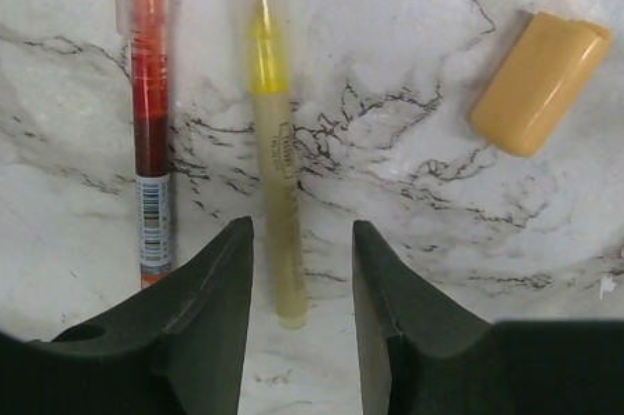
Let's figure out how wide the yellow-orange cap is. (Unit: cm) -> Roughly 2.3 centimetres.
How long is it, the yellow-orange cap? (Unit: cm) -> Roughly 4.1 centimetres.
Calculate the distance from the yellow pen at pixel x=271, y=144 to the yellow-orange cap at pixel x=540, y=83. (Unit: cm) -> Roughly 8.0 centimetres.
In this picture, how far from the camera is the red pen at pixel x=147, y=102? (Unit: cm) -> Roughly 15.3 centimetres.
